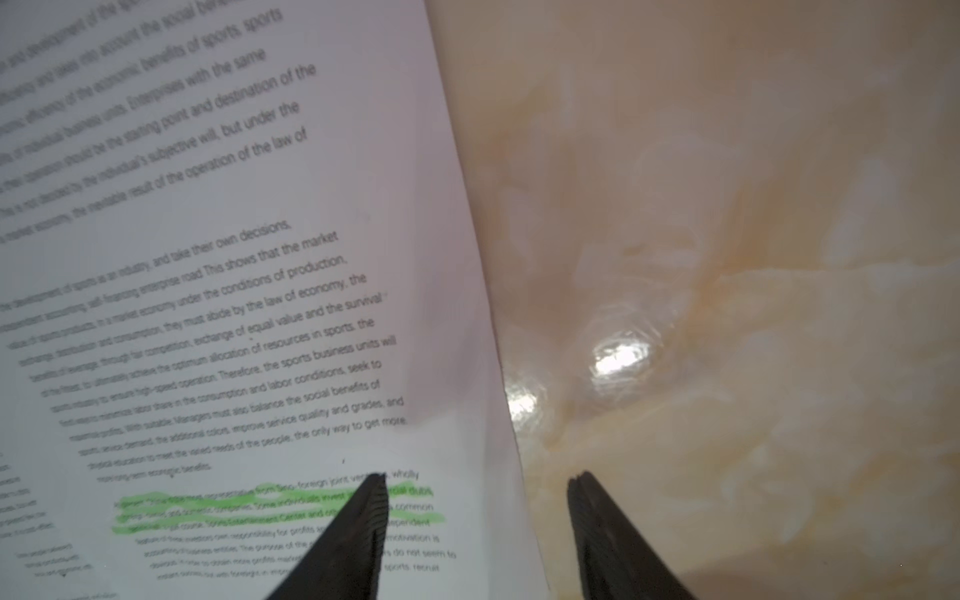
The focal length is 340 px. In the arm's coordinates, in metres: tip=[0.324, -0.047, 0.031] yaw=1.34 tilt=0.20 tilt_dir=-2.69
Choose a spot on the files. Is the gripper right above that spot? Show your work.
Files: at (223, 321)
Spot straight below the gripper: (481, 435)
Offset right in the picture ≈ -0.086 m
Offset up in the picture ≈ 0.035 m
Picture right, in the arm's axes = (cos(yaw), sin(yaw)) = (cos(1.34), sin(1.34)) = (0.229, 0.973)
Picture up, in the arm's axes = (-sin(yaw), cos(yaw)) = (-0.973, 0.229)
Move = offset right × picture right + offset up × picture up = -0.086 × (0.229, 0.973) + 0.035 × (-0.973, 0.229) = (-0.054, -0.076) m
Target = tip + move = (0.324, -0.047) + (-0.054, -0.076) = (0.270, -0.123) m
Distance to move = √((-0.054)² + (-0.076)²) = 0.093 m
Lined up (within 0.02 m)? 0.093 ≥ 0.02, so no
